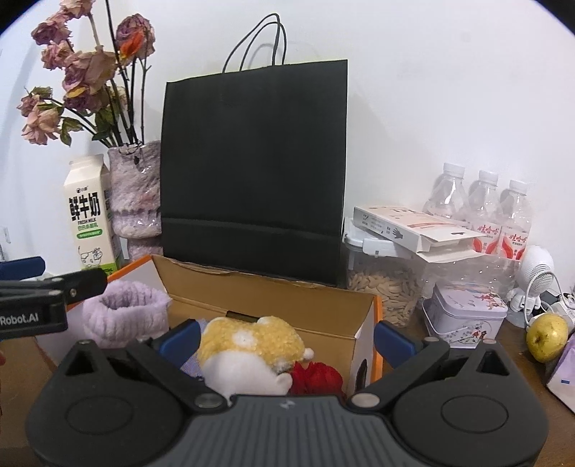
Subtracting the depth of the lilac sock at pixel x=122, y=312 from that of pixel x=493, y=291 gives 4 inches.
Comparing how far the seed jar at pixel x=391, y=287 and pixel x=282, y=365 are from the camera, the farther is the seed jar at pixel x=391, y=287.
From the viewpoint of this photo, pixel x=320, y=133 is 10 inches away.
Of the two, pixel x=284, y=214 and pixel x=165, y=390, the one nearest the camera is pixel x=165, y=390.
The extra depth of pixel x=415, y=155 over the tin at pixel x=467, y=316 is 3 inches.
